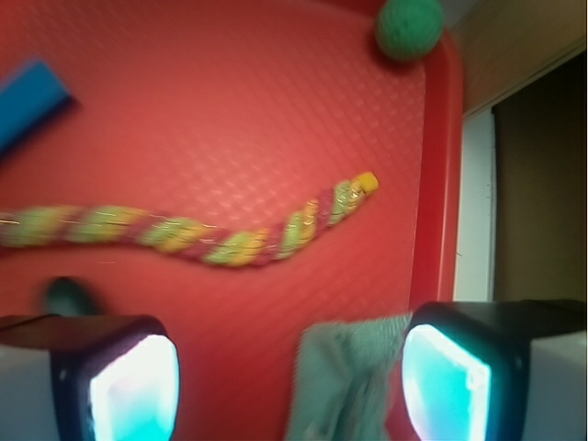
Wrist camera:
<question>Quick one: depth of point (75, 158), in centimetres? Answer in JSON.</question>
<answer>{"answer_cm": 15.6}</answer>
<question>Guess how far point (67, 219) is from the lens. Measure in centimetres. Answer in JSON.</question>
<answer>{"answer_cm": 14.7}</answer>
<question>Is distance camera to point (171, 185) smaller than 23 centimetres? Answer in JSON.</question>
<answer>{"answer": true}</answer>
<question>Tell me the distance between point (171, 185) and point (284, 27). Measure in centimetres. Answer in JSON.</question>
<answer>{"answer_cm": 13.0}</answer>
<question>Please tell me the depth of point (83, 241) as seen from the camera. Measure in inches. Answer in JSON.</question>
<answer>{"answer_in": 5.8}</answer>
